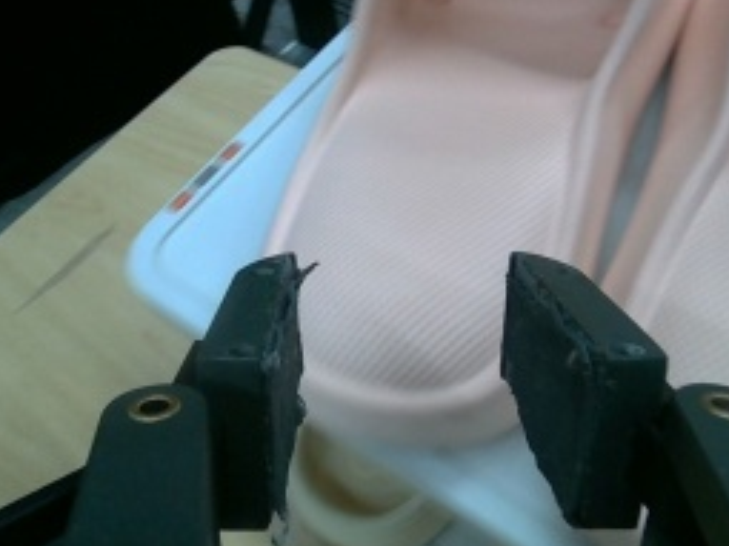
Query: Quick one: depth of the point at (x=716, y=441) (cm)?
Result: approximately 6.4 cm
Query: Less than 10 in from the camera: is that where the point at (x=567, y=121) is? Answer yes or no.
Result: yes
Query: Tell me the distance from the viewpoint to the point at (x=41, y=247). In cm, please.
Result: approximately 44.5 cm
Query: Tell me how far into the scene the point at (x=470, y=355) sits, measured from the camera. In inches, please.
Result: approximately 6.8 in
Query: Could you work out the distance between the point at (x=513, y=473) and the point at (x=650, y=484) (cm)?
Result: approximately 8.2 cm
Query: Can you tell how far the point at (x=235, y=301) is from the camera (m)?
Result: approximately 0.087 m
